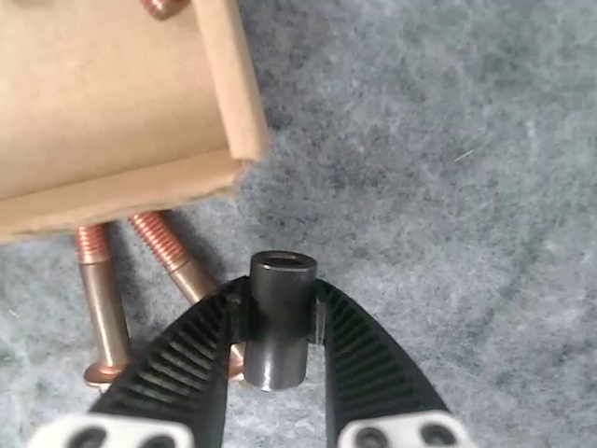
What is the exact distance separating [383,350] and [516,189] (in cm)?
6.6

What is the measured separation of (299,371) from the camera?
0.393ft

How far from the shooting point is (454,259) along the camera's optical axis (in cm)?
13.4

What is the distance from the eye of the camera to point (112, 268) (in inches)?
5.36

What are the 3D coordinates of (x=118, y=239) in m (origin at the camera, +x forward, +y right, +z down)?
(0.138, -0.057, 0.006)

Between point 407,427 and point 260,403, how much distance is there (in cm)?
9.3

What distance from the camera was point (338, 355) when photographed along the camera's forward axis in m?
0.099

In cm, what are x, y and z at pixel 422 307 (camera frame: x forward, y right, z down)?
(14.0, 4.2, 2.8)

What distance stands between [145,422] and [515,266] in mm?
114

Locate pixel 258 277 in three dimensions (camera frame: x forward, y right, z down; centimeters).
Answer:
(11.4, -1.0, 1.5)

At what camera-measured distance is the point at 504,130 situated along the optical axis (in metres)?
0.121

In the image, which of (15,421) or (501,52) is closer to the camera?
(501,52)

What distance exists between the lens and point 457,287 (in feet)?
0.448

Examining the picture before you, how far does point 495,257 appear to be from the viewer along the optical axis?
13.3 cm

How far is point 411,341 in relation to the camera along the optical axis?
0.144 metres

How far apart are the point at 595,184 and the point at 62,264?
0.557 feet

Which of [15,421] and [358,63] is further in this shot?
[15,421]

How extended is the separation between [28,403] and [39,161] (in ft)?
0.321

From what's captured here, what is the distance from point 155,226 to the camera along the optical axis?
0.127m

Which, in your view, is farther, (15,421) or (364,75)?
(15,421)

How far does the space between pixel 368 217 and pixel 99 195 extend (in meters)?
0.076
